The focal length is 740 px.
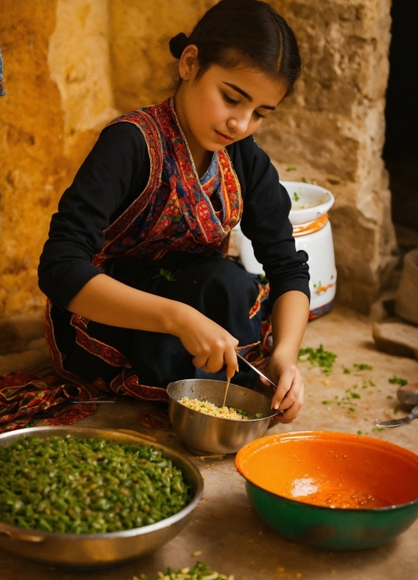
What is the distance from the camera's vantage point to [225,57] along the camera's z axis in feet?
7.13

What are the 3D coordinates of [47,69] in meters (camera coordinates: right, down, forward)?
(-0.70, -0.95, 3.20)

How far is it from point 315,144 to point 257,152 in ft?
3.98

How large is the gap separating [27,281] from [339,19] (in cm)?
190

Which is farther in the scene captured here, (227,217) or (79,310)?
(227,217)

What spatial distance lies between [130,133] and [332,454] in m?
1.14

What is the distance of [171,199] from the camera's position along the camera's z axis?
2409 millimetres

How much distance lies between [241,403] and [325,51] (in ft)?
6.46

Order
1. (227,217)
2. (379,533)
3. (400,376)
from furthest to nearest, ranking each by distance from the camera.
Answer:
(400,376) > (227,217) > (379,533)

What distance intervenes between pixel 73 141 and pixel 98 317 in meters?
1.56

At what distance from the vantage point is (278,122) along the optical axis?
3.81 metres

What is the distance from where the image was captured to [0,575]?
173 centimetres

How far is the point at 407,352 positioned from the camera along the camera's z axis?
3.32m

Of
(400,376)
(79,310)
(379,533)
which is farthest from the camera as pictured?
(400,376)

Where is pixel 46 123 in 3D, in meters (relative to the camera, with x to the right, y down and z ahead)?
(-0.72, -0.73, 3.25)

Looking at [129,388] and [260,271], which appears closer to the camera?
[129,388]

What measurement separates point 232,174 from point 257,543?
3.99ft

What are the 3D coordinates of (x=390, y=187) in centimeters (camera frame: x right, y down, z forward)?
(121, -68, 496)

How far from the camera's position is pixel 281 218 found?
2673 mm

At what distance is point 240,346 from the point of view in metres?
2.58

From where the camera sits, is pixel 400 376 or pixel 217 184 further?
pixel 400 376

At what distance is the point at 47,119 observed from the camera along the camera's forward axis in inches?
128

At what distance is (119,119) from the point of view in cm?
235
